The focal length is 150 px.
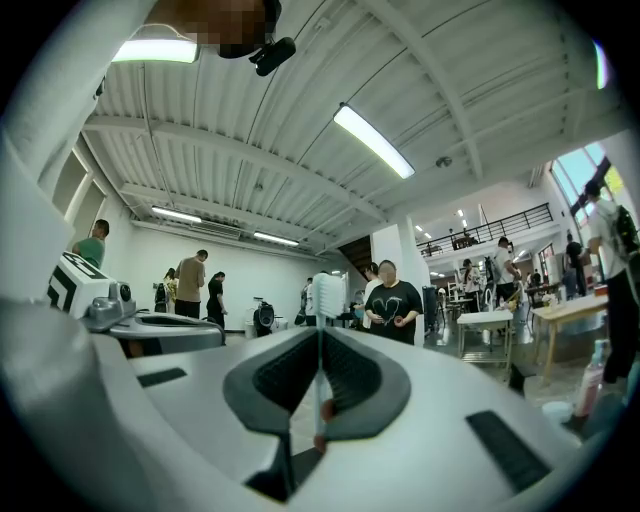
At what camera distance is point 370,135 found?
1.071 meters

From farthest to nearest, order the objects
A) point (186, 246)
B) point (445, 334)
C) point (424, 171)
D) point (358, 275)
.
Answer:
1. point (358, 275)
2. point (186, 246)
3. point (445, 334)
4. point (424, 171)

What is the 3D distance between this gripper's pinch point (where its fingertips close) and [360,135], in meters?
1.496

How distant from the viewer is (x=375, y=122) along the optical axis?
1.163 meters

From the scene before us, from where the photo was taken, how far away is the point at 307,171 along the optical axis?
1.821 m

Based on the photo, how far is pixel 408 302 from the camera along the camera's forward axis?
3.865 ft

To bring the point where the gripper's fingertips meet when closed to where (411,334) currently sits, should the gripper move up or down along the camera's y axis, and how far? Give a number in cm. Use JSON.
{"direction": "down", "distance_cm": 65.1}

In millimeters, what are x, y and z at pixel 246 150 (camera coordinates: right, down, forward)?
(-832, -1174, 1398)

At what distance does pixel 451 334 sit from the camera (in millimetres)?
2002

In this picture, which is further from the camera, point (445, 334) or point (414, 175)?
point (445, 334)

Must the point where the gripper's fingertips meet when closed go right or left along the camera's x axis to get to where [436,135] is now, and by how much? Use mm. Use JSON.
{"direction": "right", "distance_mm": 1276}

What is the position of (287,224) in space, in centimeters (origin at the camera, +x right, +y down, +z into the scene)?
(-73.3, -67.3, 325.9)

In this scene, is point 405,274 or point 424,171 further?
point 405,274

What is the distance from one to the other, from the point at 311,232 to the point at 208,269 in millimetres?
2759

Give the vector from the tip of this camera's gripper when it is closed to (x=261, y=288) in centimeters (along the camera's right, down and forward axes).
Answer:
(-160.1, 86.4, 379.4)

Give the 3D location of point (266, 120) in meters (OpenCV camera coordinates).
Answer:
(-0.539, -1.340, 1.160)

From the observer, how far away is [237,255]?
371.2 cm

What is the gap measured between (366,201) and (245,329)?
3894mm

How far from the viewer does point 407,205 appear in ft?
7.704

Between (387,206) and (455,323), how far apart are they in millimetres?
3167

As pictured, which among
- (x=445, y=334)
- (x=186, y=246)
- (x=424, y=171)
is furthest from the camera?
(x=186, y=246)

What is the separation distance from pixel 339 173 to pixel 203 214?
9.739 feet

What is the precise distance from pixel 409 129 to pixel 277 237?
3.012m

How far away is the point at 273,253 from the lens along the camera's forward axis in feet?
13.689

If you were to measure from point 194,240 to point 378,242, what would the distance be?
439.5cm

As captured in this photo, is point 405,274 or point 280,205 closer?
point 405,274

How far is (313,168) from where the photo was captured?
1.821 m
